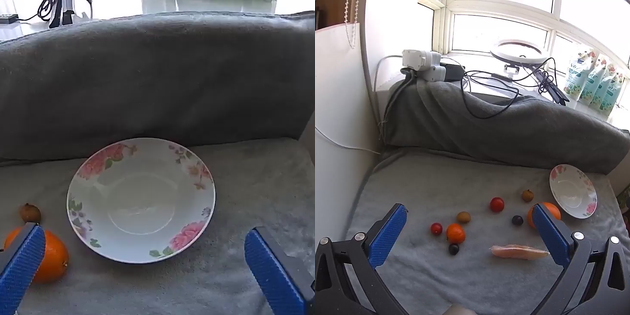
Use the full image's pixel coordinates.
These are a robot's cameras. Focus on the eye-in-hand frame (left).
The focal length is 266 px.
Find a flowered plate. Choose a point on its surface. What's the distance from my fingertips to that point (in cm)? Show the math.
Where the fingertips would meet: at (144, 227), depth ≈ 12.9 cm
Flowered plate: at (141, 159), depth ≈ 37.2 cm
Ahead = object depth - fingertip depth = 37.2 - 12.9 = 24.3 cm
Right of the fingertips ≈ -0.2 cm
Down from the fingertips ≈ -3.0 cm
Straight-line distance = √(ahead² + right² + down²) = √(24.3² + (-0.2)² + (-3.0)²) = 24.5 cm
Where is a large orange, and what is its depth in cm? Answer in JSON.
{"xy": [55, 258], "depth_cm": 25.3}
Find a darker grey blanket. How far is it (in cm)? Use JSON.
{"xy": [107, 85], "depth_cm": 31.9}
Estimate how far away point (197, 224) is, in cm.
28.5
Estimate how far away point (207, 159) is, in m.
0.382
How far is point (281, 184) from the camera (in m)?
0.334
